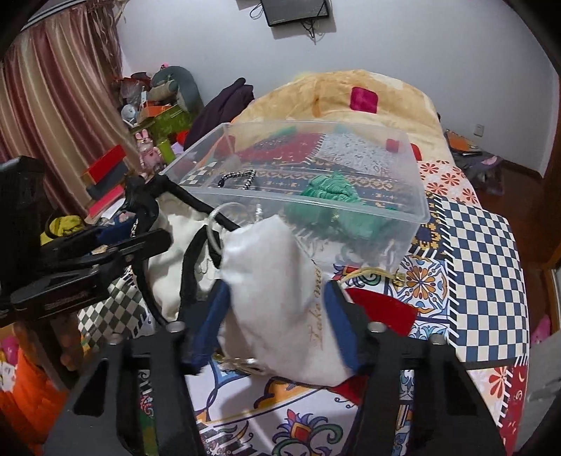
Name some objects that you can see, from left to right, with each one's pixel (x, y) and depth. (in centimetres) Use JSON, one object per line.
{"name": "red box", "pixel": [95, 173], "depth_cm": 83.6}
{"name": "red box", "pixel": [117, 192], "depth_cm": 81.0}
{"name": "pink rabbit toy", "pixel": [151, 161], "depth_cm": 99.2}
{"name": "dark purple jacket", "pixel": [233, 99], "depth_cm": 77.7}
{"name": "black beaded bracelet", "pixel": [251, 174], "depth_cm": 31.0}
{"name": "clear plastic box", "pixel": [352, 194], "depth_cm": 20.0}
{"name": "yellow blanket", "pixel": [363, 96], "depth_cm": 51.5}

